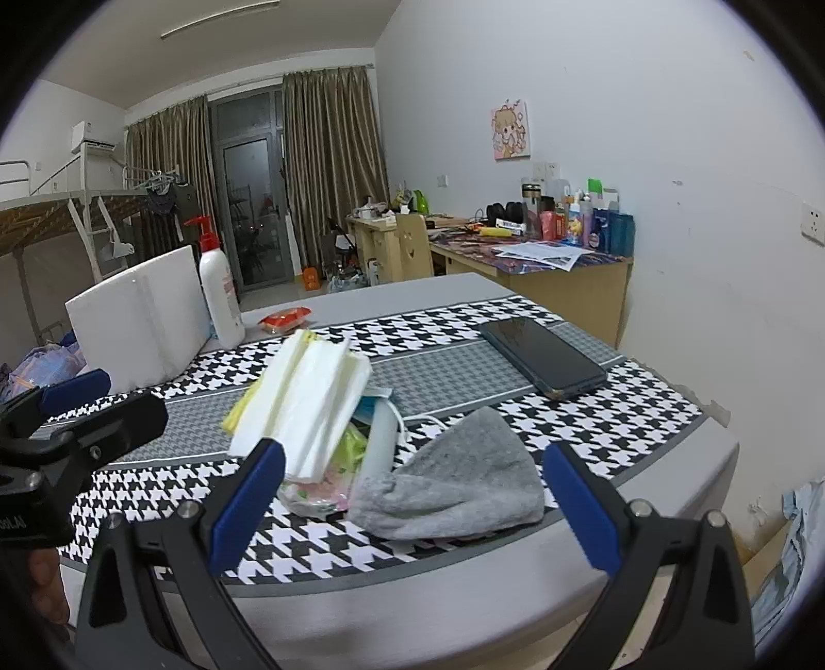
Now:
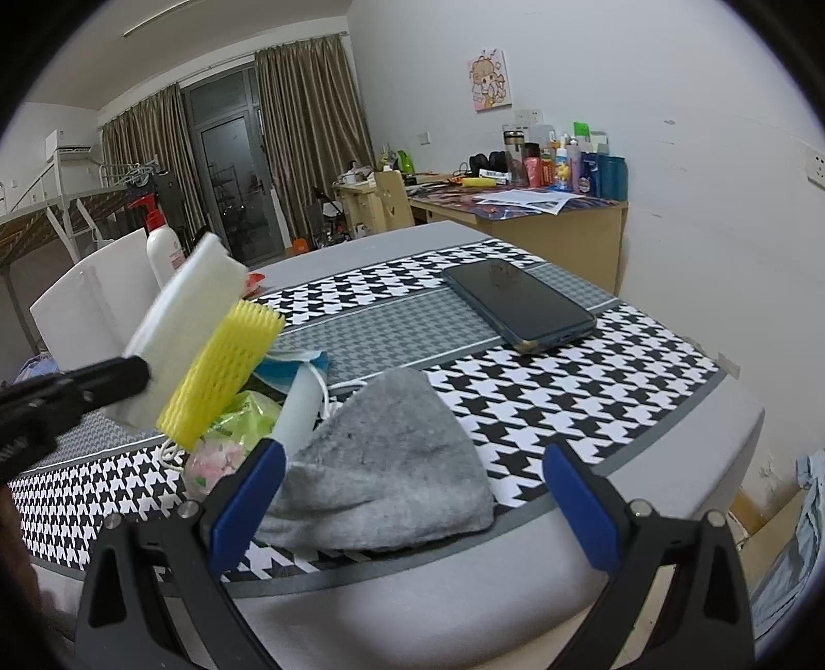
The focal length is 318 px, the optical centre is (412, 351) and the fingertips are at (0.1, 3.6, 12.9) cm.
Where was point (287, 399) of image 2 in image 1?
[372, 428]
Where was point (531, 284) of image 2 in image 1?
[554, 341]
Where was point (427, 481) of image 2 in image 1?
[502, 487]
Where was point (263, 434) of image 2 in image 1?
[356, 455]
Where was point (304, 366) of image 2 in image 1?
[382, 401]
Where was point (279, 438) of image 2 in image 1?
[371, 459]
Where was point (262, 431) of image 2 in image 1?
[355, 453]
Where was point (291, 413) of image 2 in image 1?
[376, 439]
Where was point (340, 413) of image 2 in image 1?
[439, 438]
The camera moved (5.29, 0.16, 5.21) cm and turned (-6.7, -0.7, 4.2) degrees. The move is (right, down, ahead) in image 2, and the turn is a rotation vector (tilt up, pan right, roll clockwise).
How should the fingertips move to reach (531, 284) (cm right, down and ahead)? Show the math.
Same point in image 1: (554, 341)
Lens distortion: too large to triangulate
Depth by eye: about 27.6 cm
Right of the camera: about 11.1 cm
Down from the camera: about -6.2 cm
Offset = (right, down, depth) - fingertips = (11.1, -6.2, 27.6) - (0.1, 3.6, 12.9) = (11.0, -9.8, 14.7) cm
If I closed now, would that point be between the fingertips? no
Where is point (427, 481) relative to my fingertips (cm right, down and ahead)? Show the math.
Same point in image 1: (502, 487)
Lens distortion: too large to triangulate
Depth by eye: about 12.3 cm
Right of the camera: about 0.6 cm
Down from the camera: about 5.3 cm
Offset = (right, down, depth) - fingertips = (0.6, 5.3, 12.3) - (0.1, 3.6, 12.9) = (0.5, 1.7, -0.6) cm
If I closed now, would that point be between the fingertips? maybe
